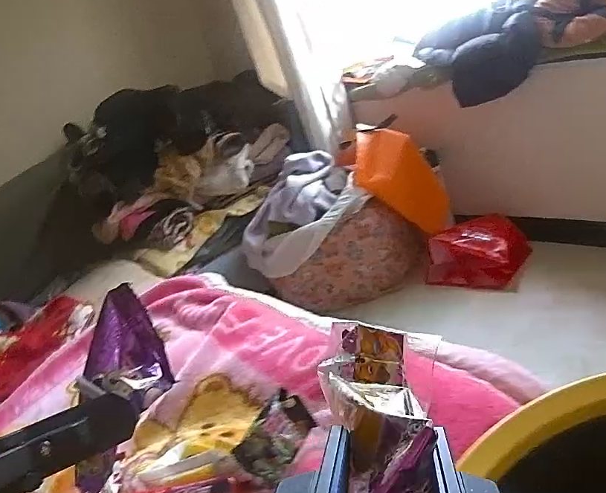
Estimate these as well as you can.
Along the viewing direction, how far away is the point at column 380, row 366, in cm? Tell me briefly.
The camera sees the point at column 380, row 366 at a depth of 13.2 centimeters.

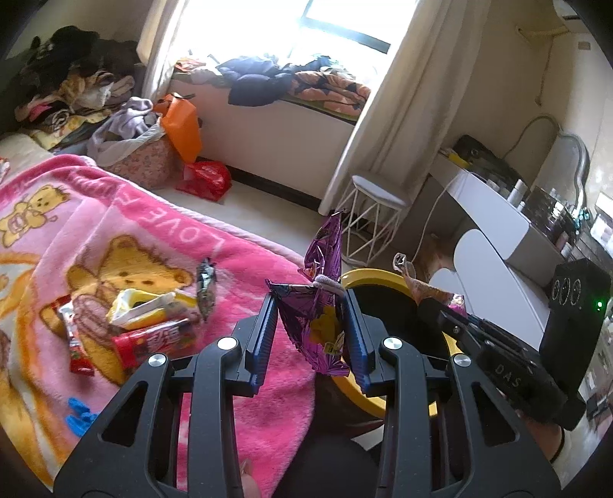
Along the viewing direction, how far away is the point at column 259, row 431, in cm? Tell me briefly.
The camera sees the point at column 259, row 431 at a depth of 17.8 centimeters.

